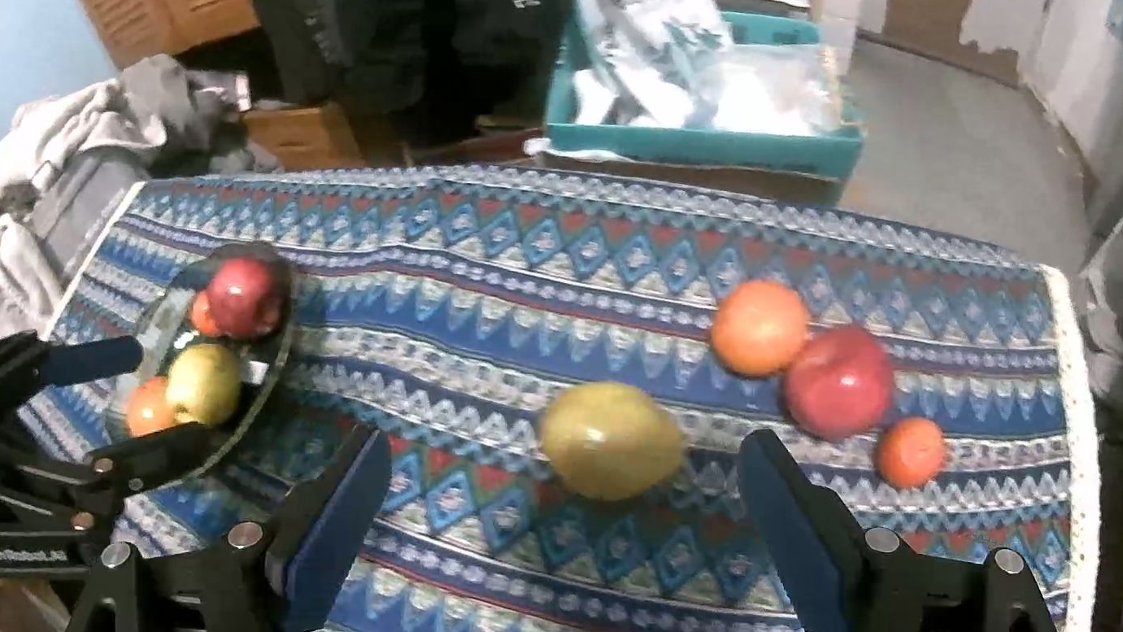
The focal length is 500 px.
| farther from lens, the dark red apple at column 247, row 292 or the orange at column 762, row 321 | the dark red apple |
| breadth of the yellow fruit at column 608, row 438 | 6.7 centimeters |
